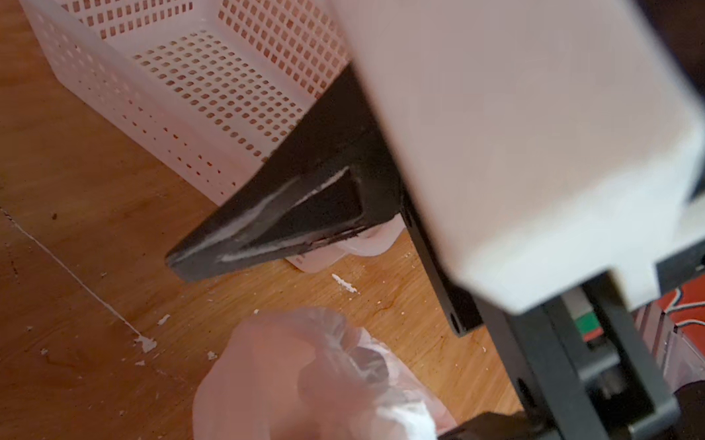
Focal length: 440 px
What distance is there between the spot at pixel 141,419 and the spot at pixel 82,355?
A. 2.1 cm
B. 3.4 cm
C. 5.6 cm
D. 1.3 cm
C.
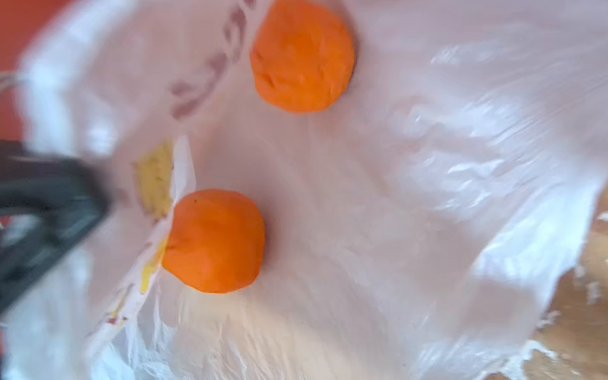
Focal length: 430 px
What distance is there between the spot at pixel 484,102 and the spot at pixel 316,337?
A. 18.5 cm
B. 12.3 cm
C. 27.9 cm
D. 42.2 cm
A.
